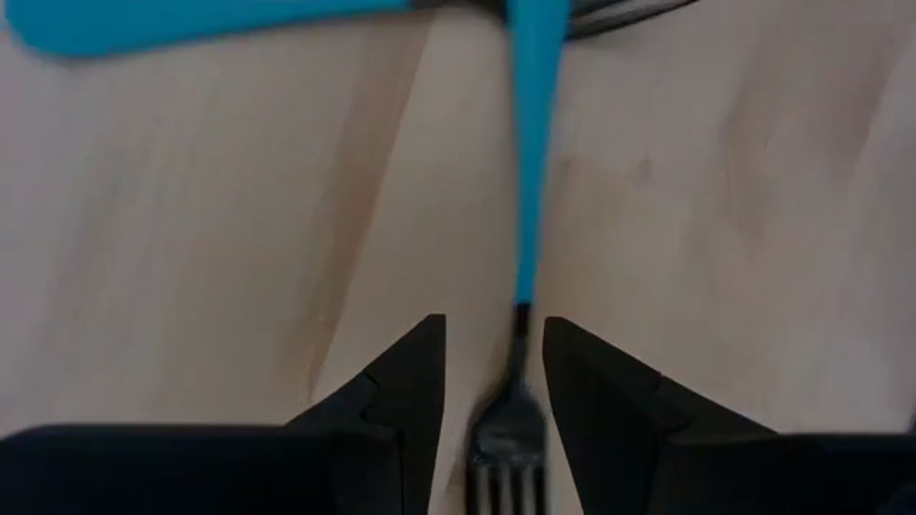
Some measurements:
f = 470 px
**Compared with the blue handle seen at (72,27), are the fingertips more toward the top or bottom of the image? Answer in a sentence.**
The fingertips are nearer the bottom of the image than the blue handle seen at (72,27).

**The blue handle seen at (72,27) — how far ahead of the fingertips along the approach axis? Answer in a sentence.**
Looking down the gripper's axis, the fingertips are behind the blue handle seen at (72,27) by 29 millimetres.

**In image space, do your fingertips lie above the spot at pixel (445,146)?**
No.

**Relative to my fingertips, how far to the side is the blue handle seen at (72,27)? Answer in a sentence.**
To line the gripper up with the blue handle seen at (72,27), it needs to move 106 millimetres left.

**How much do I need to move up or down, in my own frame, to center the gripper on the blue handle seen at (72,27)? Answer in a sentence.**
The up/down offset of the blue handle seen at (72,27) from the tool axis, in the gripper's frame, is 71 millimetres up.

